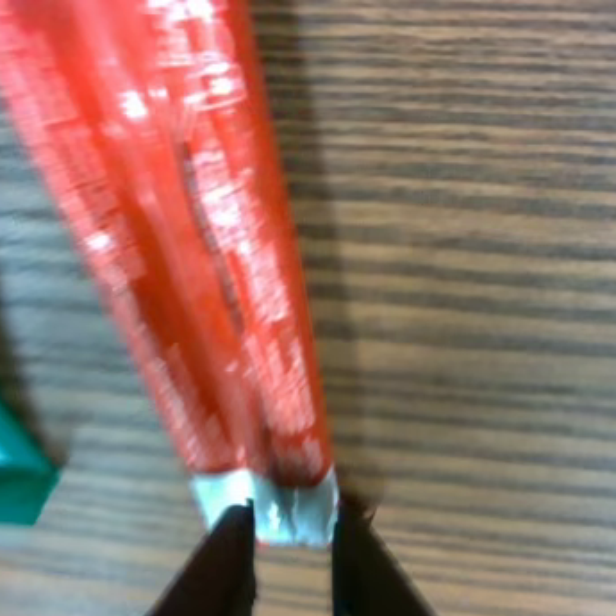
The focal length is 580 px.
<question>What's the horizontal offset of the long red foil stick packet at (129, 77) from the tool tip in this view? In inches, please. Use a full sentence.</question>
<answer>Measured left/right from the fingertips, the long red foil stick packet sits 0.7 in to the left.</answer>
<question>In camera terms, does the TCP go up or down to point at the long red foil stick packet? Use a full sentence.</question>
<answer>In the gripper's camera frame, the direction toward the long red foil stick packet is up.</answer>
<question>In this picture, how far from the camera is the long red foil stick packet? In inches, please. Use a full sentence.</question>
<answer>The depth of the long red foil stick packet is 2.5 in.</answer>
